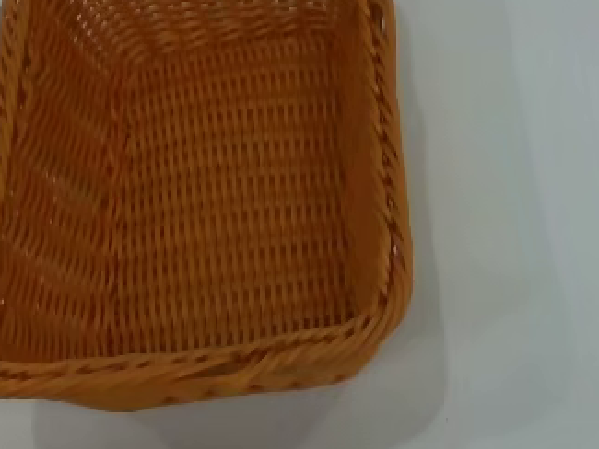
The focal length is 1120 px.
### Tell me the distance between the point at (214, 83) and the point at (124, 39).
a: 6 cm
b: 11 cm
a

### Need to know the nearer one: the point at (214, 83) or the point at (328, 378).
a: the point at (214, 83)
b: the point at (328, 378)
b

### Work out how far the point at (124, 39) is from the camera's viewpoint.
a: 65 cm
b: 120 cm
a

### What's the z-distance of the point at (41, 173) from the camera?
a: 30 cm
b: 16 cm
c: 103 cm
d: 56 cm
d

